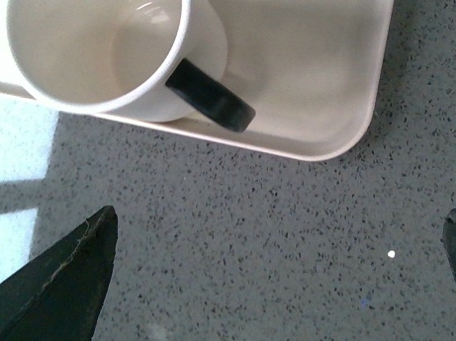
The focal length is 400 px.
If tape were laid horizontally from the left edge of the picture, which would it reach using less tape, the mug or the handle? The mug.
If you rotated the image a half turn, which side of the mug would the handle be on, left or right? Left.
